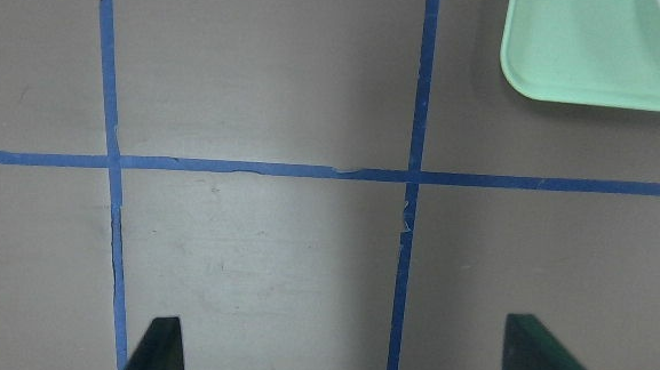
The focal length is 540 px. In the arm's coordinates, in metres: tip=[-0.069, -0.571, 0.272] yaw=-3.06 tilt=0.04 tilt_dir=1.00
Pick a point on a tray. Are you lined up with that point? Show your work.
Tray: at (582, 24)
Spot straight below the gripper: (333, 168)
Offset right in the image ≈ 0.183 m
Offset up in the image ≈ 0.104 m
Image right, in the arm's axes = (cos(yaw), sin(yaw)) = (cos(-3.06), sin(-3.06)) = (-0.997, -0.082)
Image up, in the arm's axes = (-sin(yaw), cos(yaw)) = (0.082, -0.997)
Move = offset right × image right + offset up × image up = 0.183 × (-0.997, -0.082) + 0.104 × (0.082, -0.997) = (-0.174, -0.119) m
Goal = tip + move = (-0.069, -0.571) + (-0.174, -0.119) = (-0.243, -0.690) m
Distance to move = √((-0.174)² + (-0.119)²) = 0.211 m
Lined up (within 0.02 m)? 0.211 ≥ 0.02, so no
